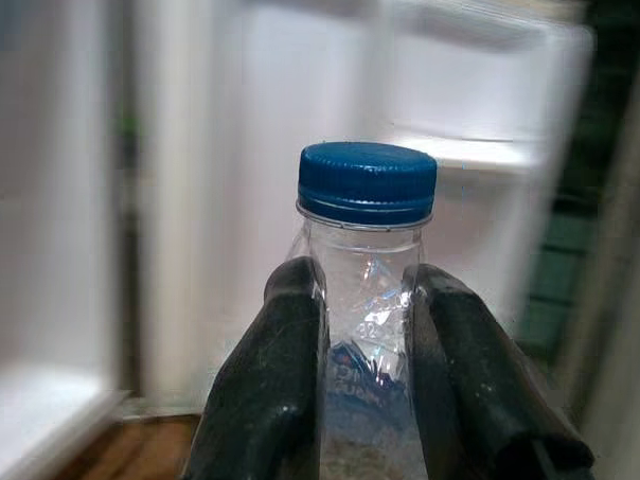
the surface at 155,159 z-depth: 333 millimeters.
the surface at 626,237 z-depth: 926 millimeters.
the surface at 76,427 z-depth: 401 millimeters.
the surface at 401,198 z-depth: 79 millimeters.
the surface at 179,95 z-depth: 336 millimeters.
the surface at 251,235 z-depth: 404 millimeters.
